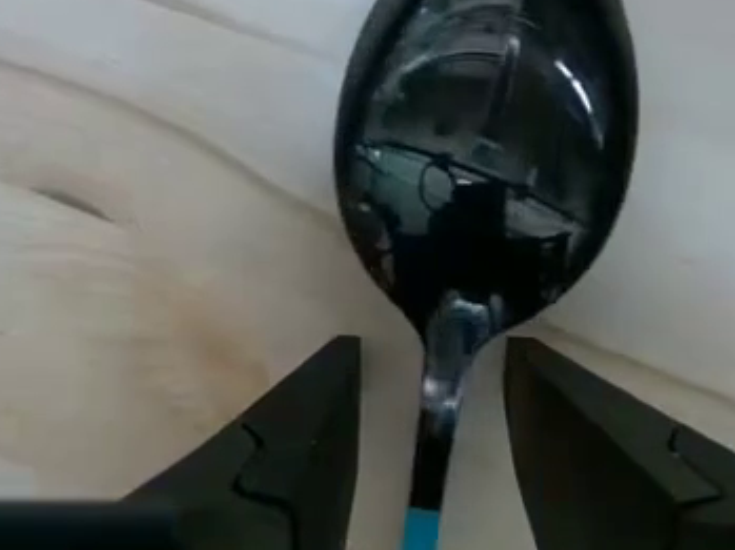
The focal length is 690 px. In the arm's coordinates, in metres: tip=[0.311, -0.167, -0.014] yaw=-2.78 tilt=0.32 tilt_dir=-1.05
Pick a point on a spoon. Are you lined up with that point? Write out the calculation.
Spoon: at (485, 138)
Going straight down, the gripper lands at: (437, 363)
Gap right in the picture ~ 0.005 m
Gap up in the picture ~ 0.033 m
Picture right, in the arm's axes = (cos(yaw), sin(yaw)) = (cos(-2.78), sin(-2.78)) = (-0.935, -0.354)
Picture up, in the arm's axes = (-sin(yaw), cos(yaw)) = (0.354, -0.935)
Move = gap right * picture right + gap up * picture up = 0.005 * (-0.935, -0.354) + 0.033 * (0.354, -0.935) = (0.007, -0.033) m
Goal = tip + move = (0.311, -0.167) + (0.007, -0.033) = (0.318, -0.200) m
Length of the move = sqrt(0.007**2 + (-0.033)**2) = 0.034 m
Lined up (within 0.02 m)? 0.034 >= 0.02, so no
